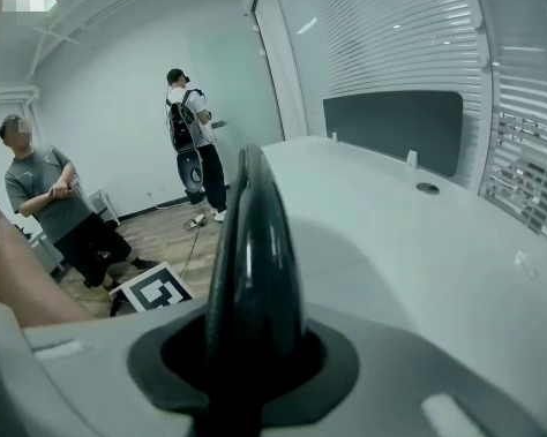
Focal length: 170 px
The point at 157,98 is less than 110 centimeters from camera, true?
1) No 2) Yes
1) No
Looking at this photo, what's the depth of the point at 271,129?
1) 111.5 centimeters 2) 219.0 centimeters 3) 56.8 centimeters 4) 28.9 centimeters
2) 219.0 centimeters
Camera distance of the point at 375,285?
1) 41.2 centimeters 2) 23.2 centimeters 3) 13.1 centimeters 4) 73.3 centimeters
2) 23.2 centimeters
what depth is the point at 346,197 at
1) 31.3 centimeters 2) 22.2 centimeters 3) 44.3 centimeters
3) 44.3 centimeters
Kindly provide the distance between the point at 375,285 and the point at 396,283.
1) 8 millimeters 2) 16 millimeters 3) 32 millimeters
3) 32 millimeters
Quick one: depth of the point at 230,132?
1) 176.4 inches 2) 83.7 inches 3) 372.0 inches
2) 83.7 inches
